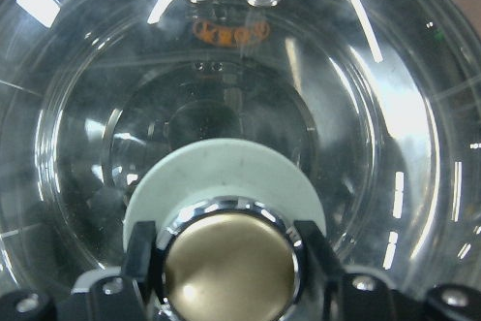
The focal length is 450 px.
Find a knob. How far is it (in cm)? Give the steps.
Pixel: (232, 272)
Edges: (182, 229), (278, 318)
Size in pixels = √((278 − 182)² + (318 − 229)²) = 131 px
True size ≈ 3.6 cm
Distance = focal length × true size ÷ size in pixels = 450 × 3.6 ÷ 131 = 12.4 cm
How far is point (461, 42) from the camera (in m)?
0.163
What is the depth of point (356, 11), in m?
0.171
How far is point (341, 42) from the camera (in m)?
0.177
